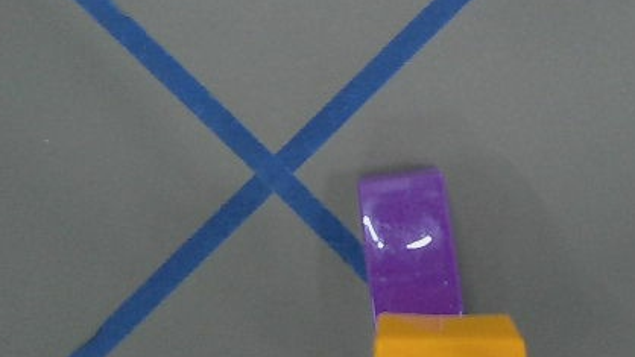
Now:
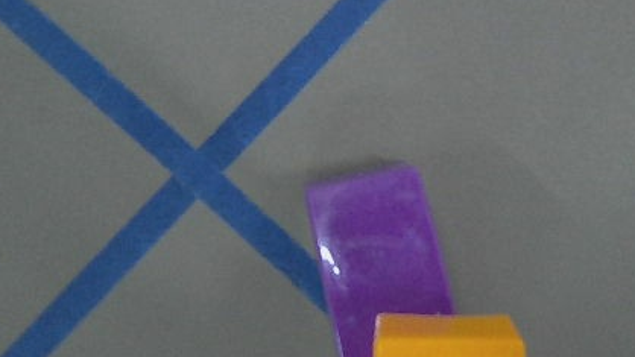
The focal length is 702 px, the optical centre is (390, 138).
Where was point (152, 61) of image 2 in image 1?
[243, 87]
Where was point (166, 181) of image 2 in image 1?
[250, 178]
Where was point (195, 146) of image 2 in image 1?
[273, 153]
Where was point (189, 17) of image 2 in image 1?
[272, 54]
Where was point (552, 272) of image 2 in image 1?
[542, 259]
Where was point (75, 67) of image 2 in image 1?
[185, 89]
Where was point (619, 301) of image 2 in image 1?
[593, 284]
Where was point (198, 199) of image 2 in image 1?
[274, 193]
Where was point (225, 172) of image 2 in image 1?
[295, 173]
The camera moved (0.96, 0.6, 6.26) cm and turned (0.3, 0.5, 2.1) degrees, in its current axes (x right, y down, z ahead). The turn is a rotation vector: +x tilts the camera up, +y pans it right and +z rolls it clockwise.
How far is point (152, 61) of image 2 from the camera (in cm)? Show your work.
Same point in image 1: (243, 87)
Lens distortion: small
Without the rotation = (243, 87) rotated by (-0.3, -0.5, -2.1) degrees = (235, 96)
Shift in x = 235 − 152 = 83 px
Pixels from centre = 235 − 390 = -155 px
Depth = (focal length × move right − pixels from centre × move ahead) ÷ shift = (702 × 0.96 − (-155) × 6.26) ÷ 83 = (673.92 − (-970.3)) ÷ 83 = 1644.22 ÷ 83 = 19.8 cm
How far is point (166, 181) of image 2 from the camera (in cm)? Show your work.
Same point in image 1: (250, 178)
Lens distortion: small
Without the rotation = (250, 178) rotated by (-0.3, -0.5, -2.1) degrees = (245, 187)
Shift in x = 245 − 166 = 79 px
Pixels from centre = 245 − 390 = -145 px
Depth = (focal length × move right − pixels from centre × move ahead) ÷ shift = (702 × 0.96 − (-145) × 6.26) ÷ 79 = (673.92 − (-907.7)) ÷ 79 = 1581.62 ÷ 79 = 20.0 cm
